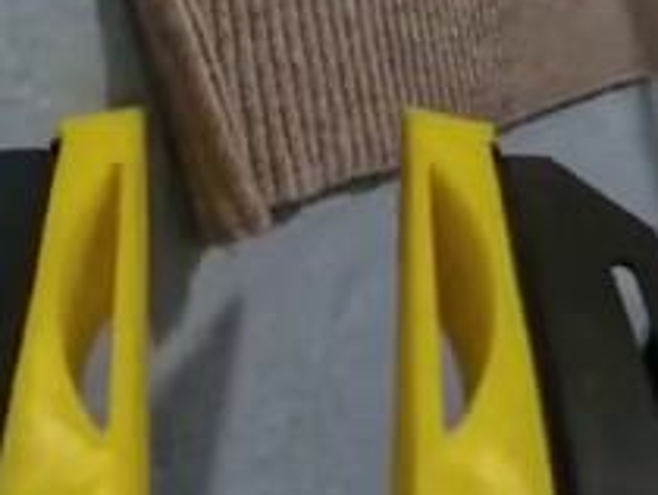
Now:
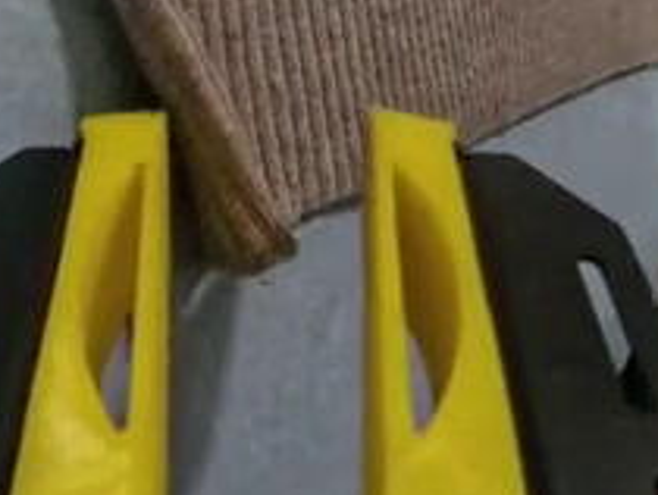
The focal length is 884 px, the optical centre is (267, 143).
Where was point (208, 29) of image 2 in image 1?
[234, 7]
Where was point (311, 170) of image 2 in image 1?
[330, 147]
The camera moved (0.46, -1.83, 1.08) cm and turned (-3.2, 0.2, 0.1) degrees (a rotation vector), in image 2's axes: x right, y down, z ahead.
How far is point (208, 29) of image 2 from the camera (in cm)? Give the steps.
Match in image 1: (234, 7)
Lens distortion: small
Without the rotation = (234, 7) rotated by (3.2, -0.2, -0.1) degrees = (230, -44)
Disparity in y = -44 - 29 = -73 px
Pixels from centre = -44 - 143 = -187 px
Depth = (focal length × move down - pixels from centre × move ahead) / disparity = (884 × (-1.83) - (-187) × 1.08) / (-73) = (-1617.72 - (-201.96)) / (-73) = -1415.76 / (-73) = 19.4 cm
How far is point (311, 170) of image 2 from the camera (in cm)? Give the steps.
Match in image 1: (330, 147)
Lens distortion: small
Without the rotation = (330, 147) rotated by (3.2, -0.2, -0.1) degrees = (327, 97)
Disparity in y = 97 - 170 = -73 px
Pixels from centre = 97 - 143 = -46 px
Depth = (focal length × move down - pixels from centre × move ahead) / disparity = (884 × (-1.83) - (-46) × 1.08) / (-73) = (-1617.72 - (-49.68)) / (-73) = -1568.04 / (-73) = 21.5 cm
